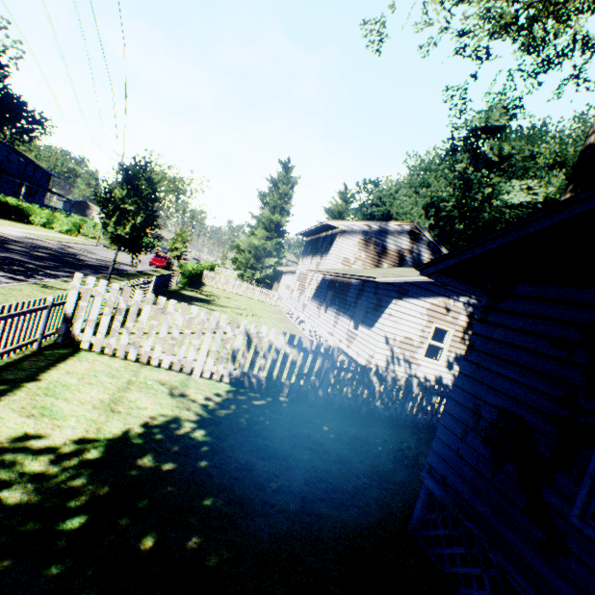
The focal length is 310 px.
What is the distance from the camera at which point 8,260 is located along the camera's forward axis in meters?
15.4

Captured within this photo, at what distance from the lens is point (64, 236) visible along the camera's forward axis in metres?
36.2

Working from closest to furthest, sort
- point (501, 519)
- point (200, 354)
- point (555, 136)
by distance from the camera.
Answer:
point (501, 519) → point (200, 354) → point (555, 136)

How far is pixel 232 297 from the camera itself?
3127 cm

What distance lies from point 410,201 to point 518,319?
111 feet

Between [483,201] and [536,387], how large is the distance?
1119 inches

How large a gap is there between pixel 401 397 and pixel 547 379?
6.65m

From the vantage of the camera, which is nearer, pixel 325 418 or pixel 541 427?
pixel 541 427

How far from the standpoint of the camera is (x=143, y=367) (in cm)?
829

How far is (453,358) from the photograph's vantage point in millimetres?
13196

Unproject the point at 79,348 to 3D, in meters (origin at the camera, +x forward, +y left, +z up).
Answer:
(8.18, 5.78, -1.34)

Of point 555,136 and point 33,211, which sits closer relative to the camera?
point 555,136

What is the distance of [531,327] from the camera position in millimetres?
4261

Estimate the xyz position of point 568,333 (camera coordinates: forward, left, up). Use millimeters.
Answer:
(3804, -3345, -443)

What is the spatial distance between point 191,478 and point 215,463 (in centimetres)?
58

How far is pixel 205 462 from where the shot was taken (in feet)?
17.5

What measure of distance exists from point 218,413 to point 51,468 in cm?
332

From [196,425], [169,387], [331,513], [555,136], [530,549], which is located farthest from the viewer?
[555,136]

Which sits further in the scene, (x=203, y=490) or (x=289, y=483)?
(x=289, y=483)

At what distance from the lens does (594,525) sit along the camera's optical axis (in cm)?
311

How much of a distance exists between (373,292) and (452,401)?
9233 millimetres

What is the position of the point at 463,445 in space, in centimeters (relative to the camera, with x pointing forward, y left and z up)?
(474, -254, -226)

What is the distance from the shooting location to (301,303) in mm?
25709
